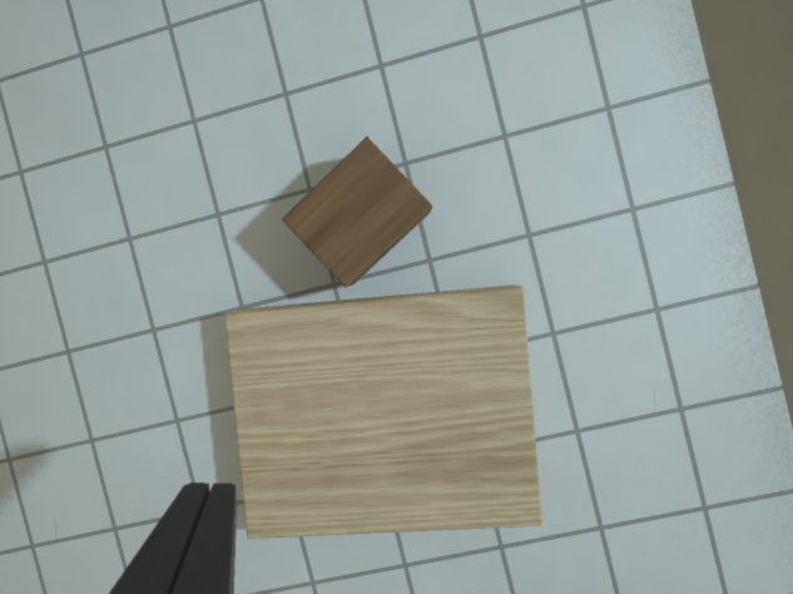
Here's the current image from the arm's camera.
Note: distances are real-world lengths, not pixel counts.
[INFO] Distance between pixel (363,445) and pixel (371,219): 90 millimetres
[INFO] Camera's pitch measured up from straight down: 4°
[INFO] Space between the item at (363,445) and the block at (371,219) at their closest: 6 millimetres
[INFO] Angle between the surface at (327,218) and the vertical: 90°
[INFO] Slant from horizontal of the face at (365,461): 0°
